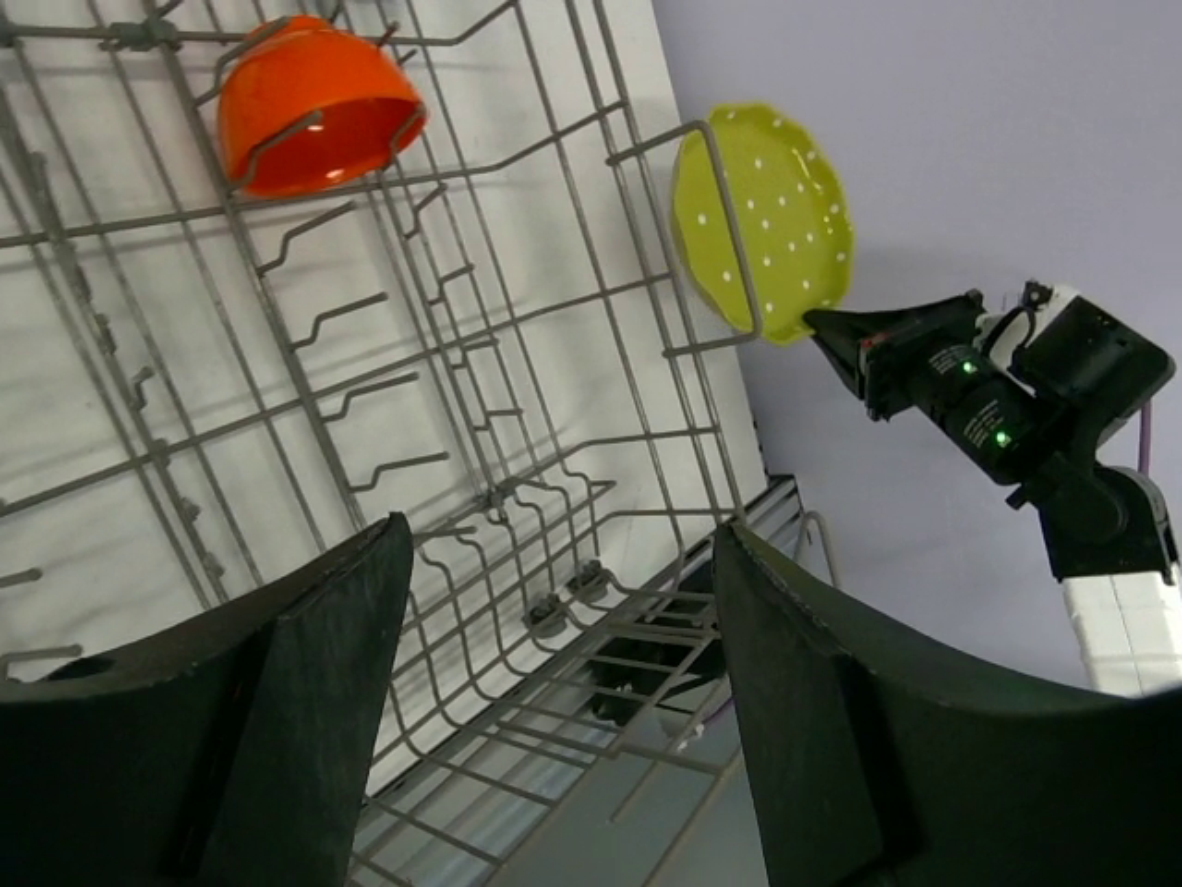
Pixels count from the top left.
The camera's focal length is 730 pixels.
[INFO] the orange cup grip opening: 10.1 cm
